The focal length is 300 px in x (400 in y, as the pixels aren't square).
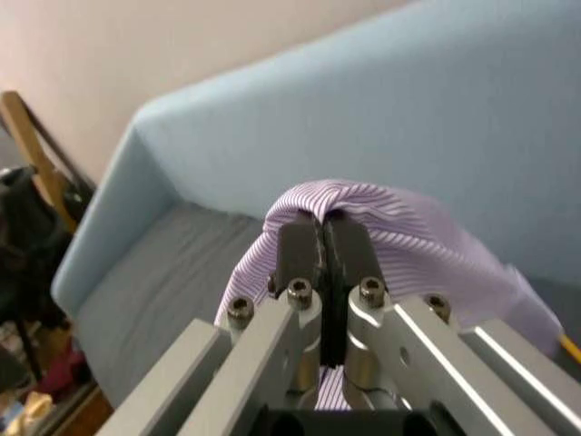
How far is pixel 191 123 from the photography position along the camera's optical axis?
1064 millimetres

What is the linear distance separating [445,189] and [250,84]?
522 millimetres

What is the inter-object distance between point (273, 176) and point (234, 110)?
7.31 inches

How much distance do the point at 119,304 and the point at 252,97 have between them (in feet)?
2.42

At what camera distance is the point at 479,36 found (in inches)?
16.74

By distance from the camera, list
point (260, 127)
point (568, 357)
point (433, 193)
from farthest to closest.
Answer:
point (260, 127) > point (433, 193) > point (568, 357)

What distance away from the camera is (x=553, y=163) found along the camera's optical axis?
433mm

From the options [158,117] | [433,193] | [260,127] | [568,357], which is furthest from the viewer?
[158,117]

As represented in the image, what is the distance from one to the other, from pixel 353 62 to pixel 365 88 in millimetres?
44

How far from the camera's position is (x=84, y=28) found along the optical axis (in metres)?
1.43

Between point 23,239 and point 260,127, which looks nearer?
point 260,127

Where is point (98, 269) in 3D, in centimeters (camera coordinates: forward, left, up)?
(125.5, 80.8, -15.8)

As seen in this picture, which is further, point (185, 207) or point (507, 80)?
point (185, 207)

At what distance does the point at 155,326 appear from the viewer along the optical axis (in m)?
0.86

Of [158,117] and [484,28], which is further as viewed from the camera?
[158,117]

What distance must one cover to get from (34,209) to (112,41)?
2.629 feet

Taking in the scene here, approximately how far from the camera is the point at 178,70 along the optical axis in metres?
1.18

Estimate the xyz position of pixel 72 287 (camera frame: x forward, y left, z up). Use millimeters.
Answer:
(1205, 885, -208)

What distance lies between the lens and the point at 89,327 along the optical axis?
1055 millimetres

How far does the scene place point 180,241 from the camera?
45.96 inches

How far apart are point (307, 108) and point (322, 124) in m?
0.05

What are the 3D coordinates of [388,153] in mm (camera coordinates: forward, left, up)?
(607, -209, 102)

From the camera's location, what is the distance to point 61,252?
162.0 cm
